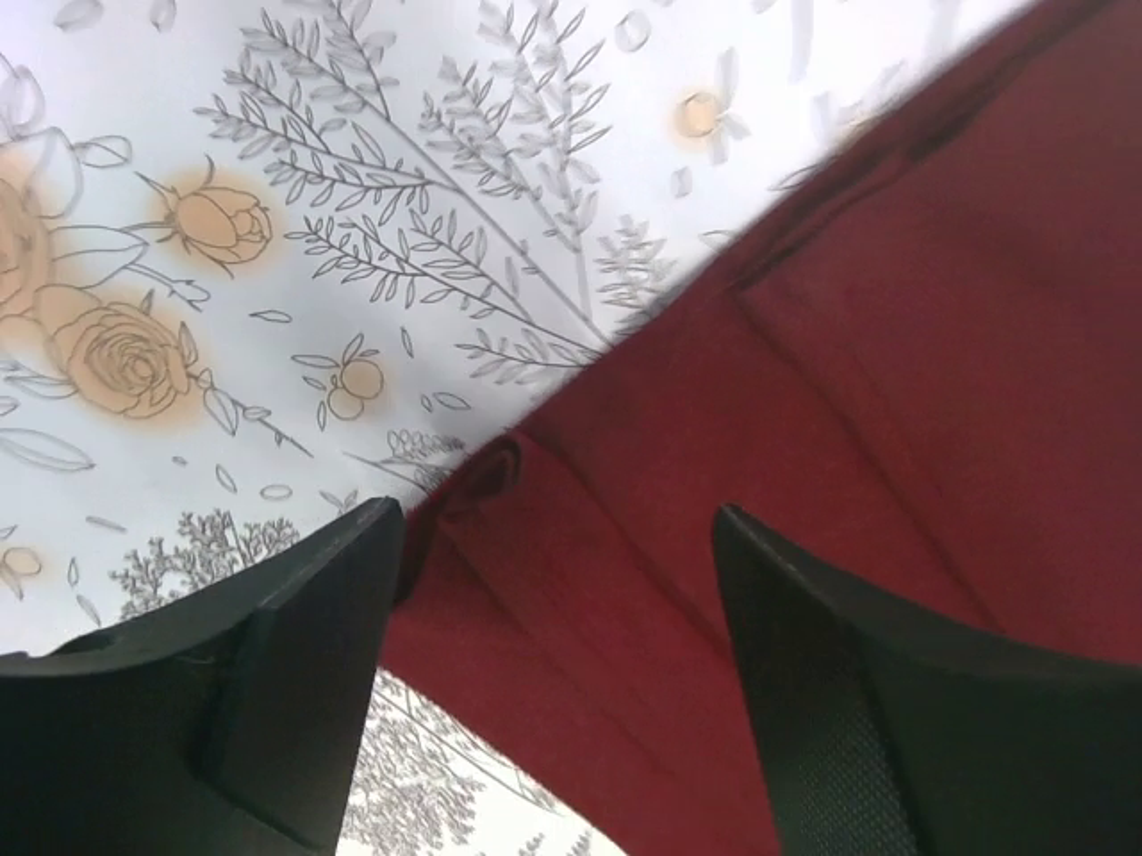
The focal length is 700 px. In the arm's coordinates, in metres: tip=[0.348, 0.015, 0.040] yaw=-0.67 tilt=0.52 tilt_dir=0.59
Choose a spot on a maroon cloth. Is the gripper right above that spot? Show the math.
Maroon cloth: pixel (902, 373)
Spot straight below the gripper: (530, 457)
Error right in the picture ≈ 0.098 m
Error up in the picture ≈ 0.019 m
Picture right, in the arm's axes = (cos(yaw), sin(yaw)) = (cos(-0.67), sin(-0.67)) = (0.784, -0.621)
Picture up, in the arm's axes = (-sin(yaw), cos(yaw)) = (0.621, 0.784)
Move = error right × picture right + error up × picture up = 0.098 × (0.784, -0.621) + 0.019 × (0.621, 0.784) = (0.089, -0.046) m
Goal = tip + move = (0.348, 0.015) + (0.089, -0.046) = (0.437, -0.031) m
Distance to move = √(0.089² + (-0.046)²) = 0.100 m
Lined up (within 0.02 m)? 0.100 ≥ 0.02, so no
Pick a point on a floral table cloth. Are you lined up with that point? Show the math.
Floral table cloth: pixel (314, 236)
Spot straight below the gripper: (530, 457)
Error right in the picture ≈ -0.047 m
Error up in the picture ≈ 0.056 m
Picture right, in the arm's axes = (cos(yaw), sin(yaw)) = (cos(-0.67), sin(-0.67)) = (0.784, -0.621)
Picture up, in the arm's axes = (-sin(yaw), cos(yaw)) = (0.621, 0.784)
Move = error right × picture right + error up × picture up = -0.047 × (0.784, -0.621) + 0.056 × (0.621, 0.784) = (-0.002, 0.073) m
Goal = tip + move = (0.348, 0.015) + (-0.002, 0.073) = (0.346, 0.088) m
Distance to move = √((-0.002)² + 0.073²) = 0.073 m
Lined up (within 0.02 m)? 0.073 ≥ 0.02, so no
